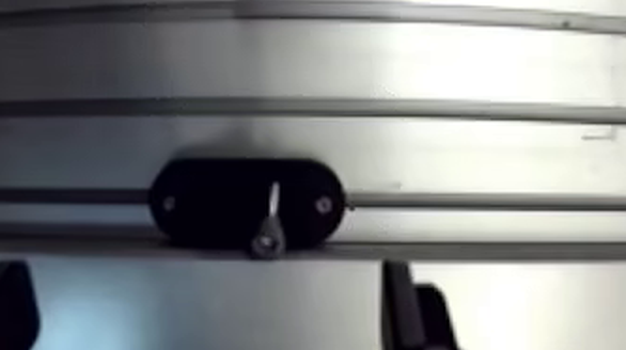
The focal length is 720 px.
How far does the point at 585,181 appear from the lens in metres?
0.382

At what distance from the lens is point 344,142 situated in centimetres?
38.0

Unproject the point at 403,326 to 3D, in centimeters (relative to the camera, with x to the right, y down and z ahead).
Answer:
(1.7, 2.9, 13.6)

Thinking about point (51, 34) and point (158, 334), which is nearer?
point (51, 34)

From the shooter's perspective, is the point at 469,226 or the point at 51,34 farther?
the point at 469,226

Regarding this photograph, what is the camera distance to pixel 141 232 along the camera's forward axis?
39.5 centimetres

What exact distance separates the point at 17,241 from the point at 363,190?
202 millimetres

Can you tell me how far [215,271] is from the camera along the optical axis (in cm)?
38.8

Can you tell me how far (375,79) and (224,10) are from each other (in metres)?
0.086

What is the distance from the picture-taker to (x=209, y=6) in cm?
36.6

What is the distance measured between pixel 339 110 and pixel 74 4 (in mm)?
153

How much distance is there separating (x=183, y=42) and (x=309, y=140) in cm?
8.4

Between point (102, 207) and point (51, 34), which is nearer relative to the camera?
point (51, 34)

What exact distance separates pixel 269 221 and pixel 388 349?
0.206m

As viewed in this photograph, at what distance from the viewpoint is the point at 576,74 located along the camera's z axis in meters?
0.367

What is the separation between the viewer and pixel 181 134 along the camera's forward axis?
0.380 m

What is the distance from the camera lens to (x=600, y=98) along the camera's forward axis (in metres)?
0.369

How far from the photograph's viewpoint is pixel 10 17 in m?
0.368

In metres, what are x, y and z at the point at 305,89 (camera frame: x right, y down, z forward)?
(-0.004, -0.044, 0.373)

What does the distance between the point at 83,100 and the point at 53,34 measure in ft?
0.131

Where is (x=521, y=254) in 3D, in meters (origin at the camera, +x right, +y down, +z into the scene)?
(0.116, 0.044, 0.390)
